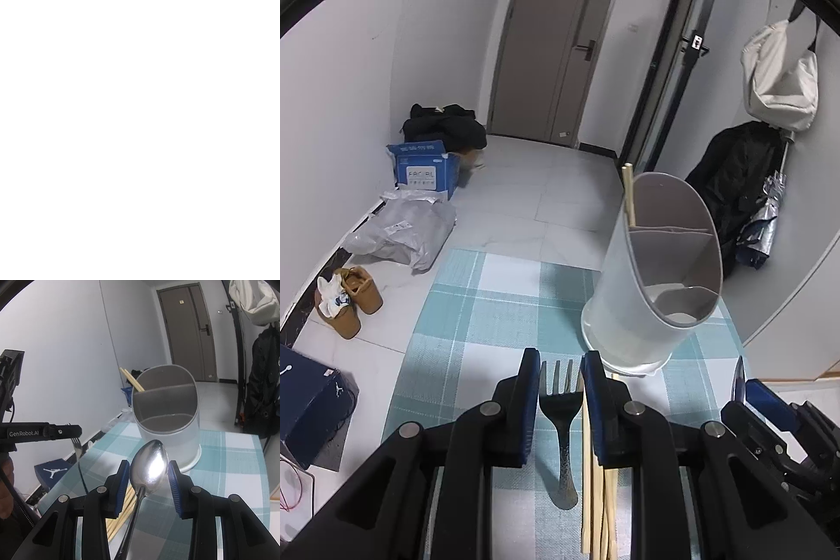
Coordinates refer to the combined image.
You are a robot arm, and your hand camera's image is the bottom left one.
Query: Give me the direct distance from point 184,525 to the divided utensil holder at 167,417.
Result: distance from point 184,525 to the divided utensil holder at 167,417 is roughly 17.0 cm
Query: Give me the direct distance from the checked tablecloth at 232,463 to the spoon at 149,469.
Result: distance from the checked tablecloth at 232,463 to the spoon at 149,469 is roughly 20.1 cm
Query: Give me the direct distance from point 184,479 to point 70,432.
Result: distance from point 184,479 to point 70,432 is roughly 14.8 cm
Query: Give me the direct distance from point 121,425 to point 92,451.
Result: distance from point 121,425 to point 92,451 is roughly 13.8 cm
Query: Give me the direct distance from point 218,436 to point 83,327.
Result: distance from point 218,436 to point 83,327 is roughly 127.4 cm
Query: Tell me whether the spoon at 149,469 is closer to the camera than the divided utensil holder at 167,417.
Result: yes
